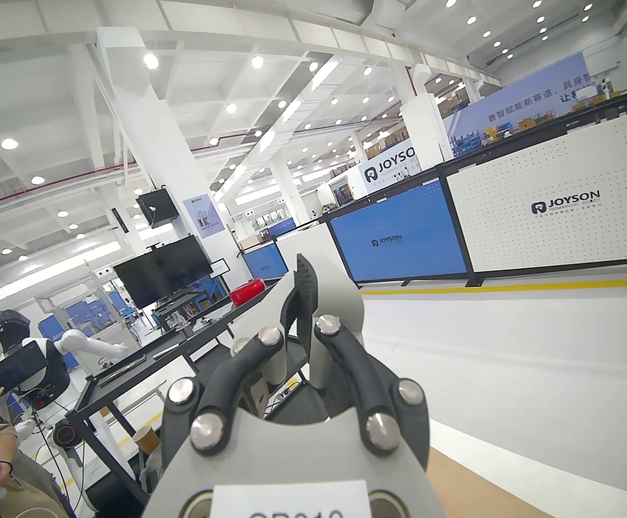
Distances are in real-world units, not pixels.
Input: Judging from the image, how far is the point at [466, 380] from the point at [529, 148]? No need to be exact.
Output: It comes to 1.7 m.
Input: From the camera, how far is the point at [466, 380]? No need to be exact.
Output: Looks like 1.4 m.
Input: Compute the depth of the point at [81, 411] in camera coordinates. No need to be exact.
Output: Maybe 0.6 m.
